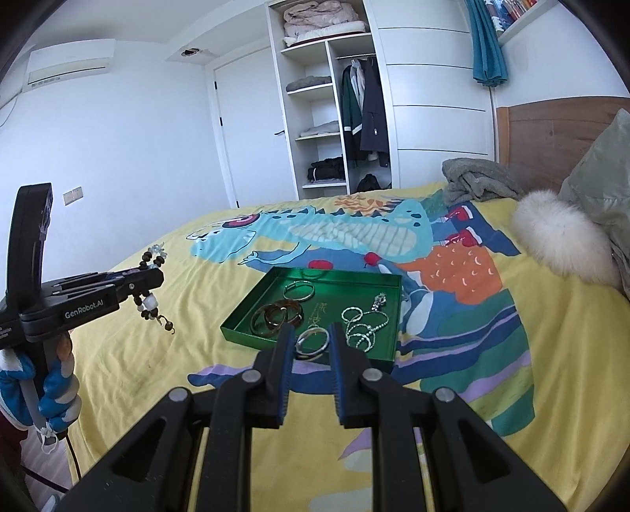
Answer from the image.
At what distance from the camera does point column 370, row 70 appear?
121.1 centimetres
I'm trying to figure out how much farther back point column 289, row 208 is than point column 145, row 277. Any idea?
99.5 centimetres
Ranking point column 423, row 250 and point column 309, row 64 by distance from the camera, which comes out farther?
point column 309, row 64
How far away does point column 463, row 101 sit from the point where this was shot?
102.9 centimetres
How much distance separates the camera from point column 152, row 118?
153.9 centimetres
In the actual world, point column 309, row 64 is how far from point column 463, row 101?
134.9 centimetres
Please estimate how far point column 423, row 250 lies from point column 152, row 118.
237.4 centimetres
